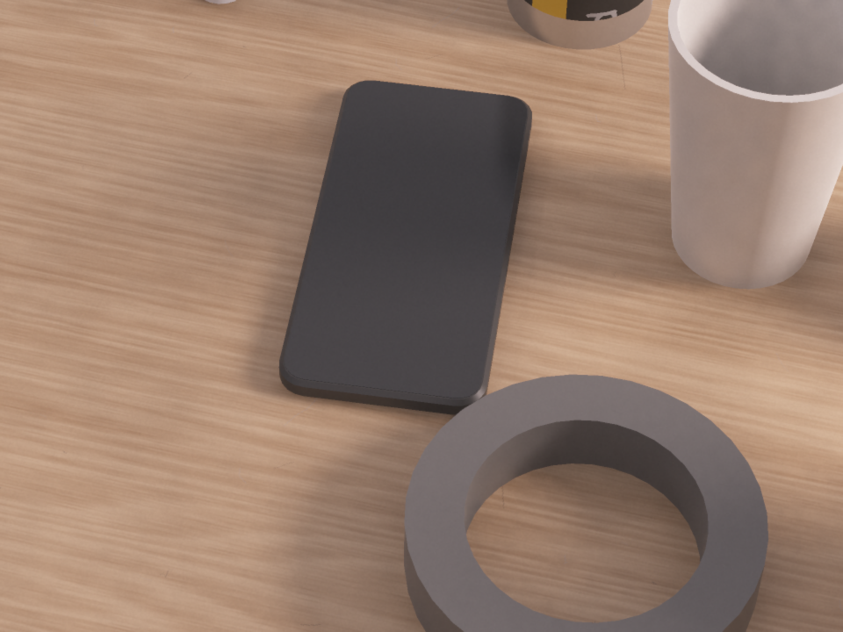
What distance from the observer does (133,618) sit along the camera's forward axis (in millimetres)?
723

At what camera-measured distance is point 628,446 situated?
2.455 feet

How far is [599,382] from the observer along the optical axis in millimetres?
753

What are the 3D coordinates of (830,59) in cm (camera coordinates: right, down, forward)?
(13.8, -8.7, 78.1)

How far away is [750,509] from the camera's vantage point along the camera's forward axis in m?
0.722

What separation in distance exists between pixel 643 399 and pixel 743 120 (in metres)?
0.095

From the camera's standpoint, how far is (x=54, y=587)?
2.394 feet

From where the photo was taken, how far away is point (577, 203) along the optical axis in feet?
2.739

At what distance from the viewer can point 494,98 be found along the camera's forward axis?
85.6 cm

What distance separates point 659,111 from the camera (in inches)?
34.03

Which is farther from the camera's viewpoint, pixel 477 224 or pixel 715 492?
pixel 477 224

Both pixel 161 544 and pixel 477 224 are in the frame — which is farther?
pixel 477 224

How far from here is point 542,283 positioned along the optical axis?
811mm

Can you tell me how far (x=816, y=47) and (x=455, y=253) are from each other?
0.142m

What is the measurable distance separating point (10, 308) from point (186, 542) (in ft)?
0.386

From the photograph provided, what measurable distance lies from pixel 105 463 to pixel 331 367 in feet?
0.267

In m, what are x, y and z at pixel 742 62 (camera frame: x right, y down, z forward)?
(0.111, -0.087, 0.797)

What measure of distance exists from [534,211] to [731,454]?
13.9 centimetres

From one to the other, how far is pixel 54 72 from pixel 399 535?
0.811 feet

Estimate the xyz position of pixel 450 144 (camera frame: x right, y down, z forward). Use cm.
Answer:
(1.1, -6.2, 84.2)
